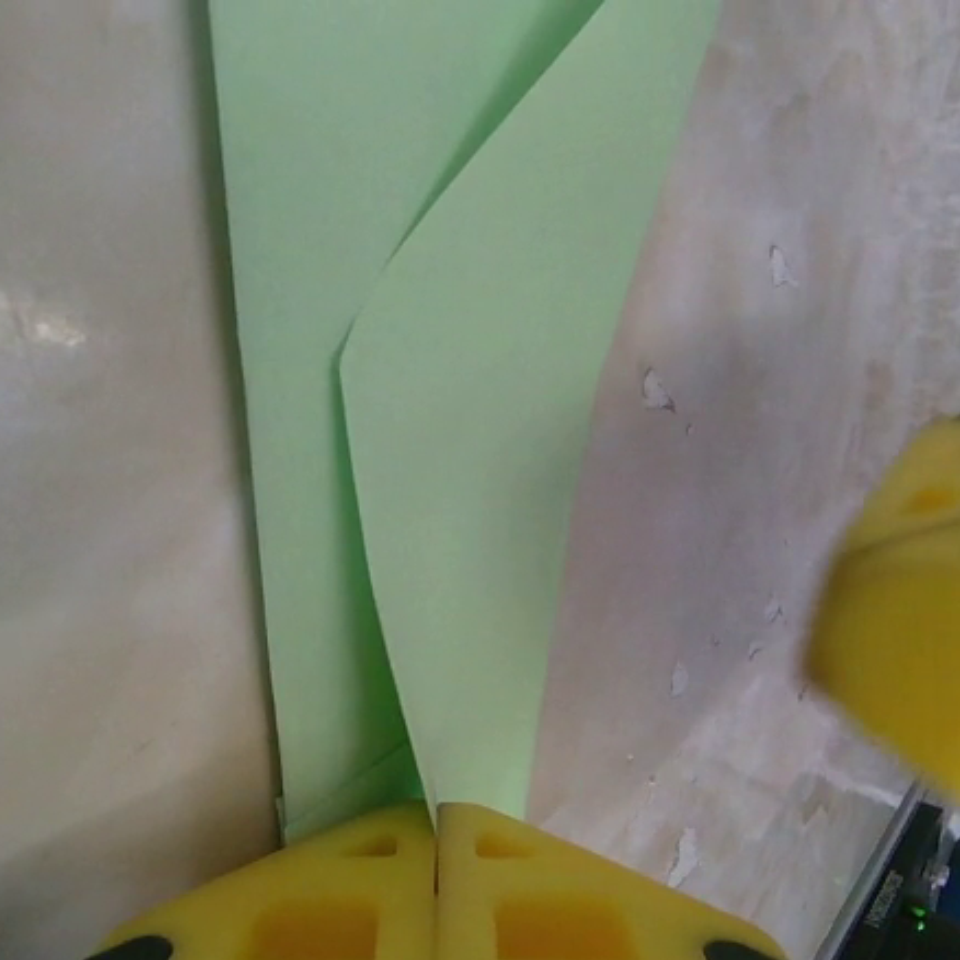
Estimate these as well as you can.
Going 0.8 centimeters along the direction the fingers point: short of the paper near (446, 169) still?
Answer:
Yes.
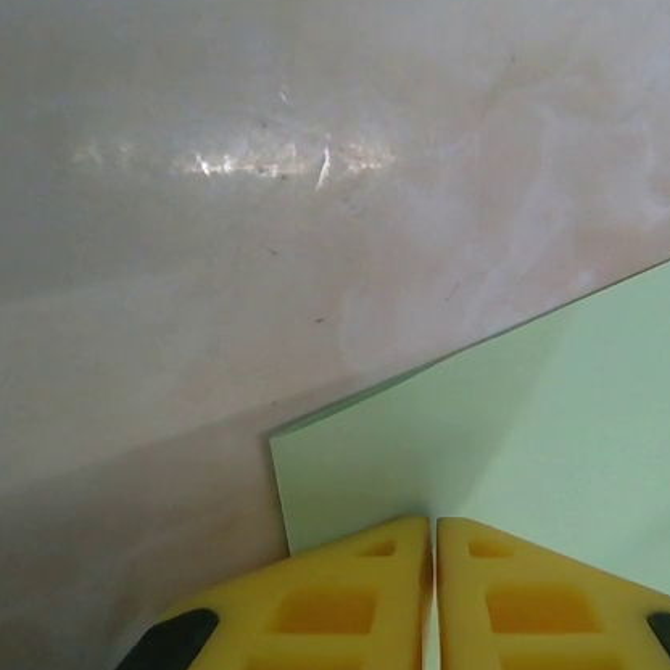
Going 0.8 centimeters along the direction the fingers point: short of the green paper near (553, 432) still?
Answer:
Yes.
